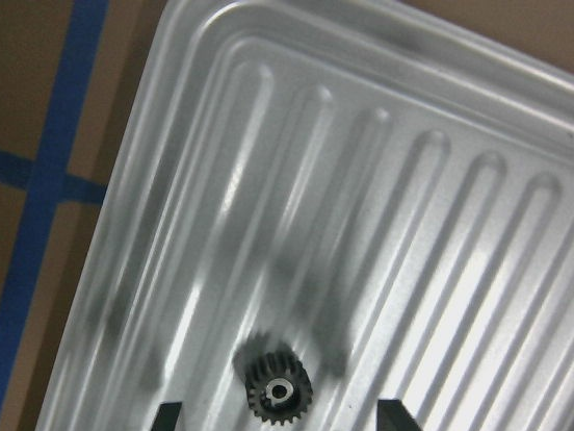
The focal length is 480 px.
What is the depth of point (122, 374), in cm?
16.5
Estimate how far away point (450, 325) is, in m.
0.17
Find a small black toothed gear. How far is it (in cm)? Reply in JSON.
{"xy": [279, 390], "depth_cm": 16.0}
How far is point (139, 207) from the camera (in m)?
0.15
